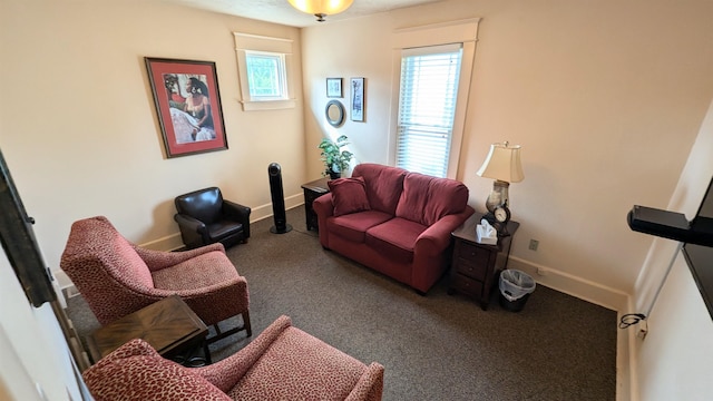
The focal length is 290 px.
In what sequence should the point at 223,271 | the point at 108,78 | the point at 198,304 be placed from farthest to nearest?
the point at 108,78
the point at 223,271
the point at 198,304

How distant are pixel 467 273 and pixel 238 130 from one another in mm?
3054

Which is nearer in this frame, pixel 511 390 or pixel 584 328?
pixel 511 390

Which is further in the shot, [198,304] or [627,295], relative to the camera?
[627,295]

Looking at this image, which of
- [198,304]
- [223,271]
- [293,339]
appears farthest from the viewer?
[223,271]

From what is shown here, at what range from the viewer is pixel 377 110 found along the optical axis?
3486 mm

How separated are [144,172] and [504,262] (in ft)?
12.1

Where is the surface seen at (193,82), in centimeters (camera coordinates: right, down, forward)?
(-173, -124, 306)

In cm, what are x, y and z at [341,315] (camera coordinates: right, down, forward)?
(-12, 94, 236)

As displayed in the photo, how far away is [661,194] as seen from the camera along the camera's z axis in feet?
6.81

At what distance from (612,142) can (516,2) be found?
4.34 feet

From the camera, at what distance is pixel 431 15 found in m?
2.78

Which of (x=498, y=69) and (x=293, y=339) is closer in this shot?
(x=293, y=339)

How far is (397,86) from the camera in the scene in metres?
3.21

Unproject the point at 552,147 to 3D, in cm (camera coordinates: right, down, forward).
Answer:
(164, -44, 242)

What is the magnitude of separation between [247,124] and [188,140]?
0.75m

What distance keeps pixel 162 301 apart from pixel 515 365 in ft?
7.41

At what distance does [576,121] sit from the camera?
2.27 meters

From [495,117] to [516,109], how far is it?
0.59ft

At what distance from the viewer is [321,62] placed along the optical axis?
3.85m

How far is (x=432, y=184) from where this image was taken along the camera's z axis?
2.88m

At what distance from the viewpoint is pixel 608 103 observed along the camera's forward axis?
2125mm

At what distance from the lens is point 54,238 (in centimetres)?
252
